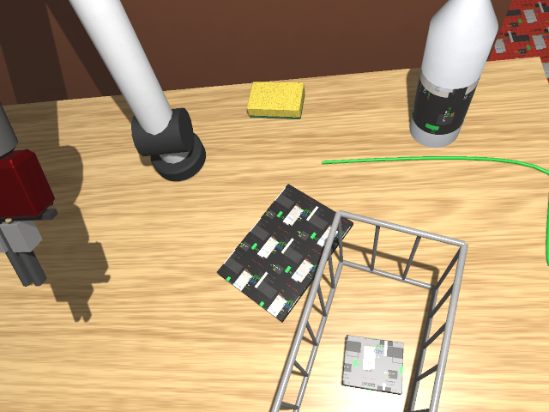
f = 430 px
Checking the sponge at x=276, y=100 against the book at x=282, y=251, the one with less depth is the book.
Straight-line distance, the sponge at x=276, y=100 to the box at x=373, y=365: 509 mm.
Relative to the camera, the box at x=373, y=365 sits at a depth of 603 mm.
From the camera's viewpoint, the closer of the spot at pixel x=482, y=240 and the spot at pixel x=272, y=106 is the spot at pixel x=482, y=240.
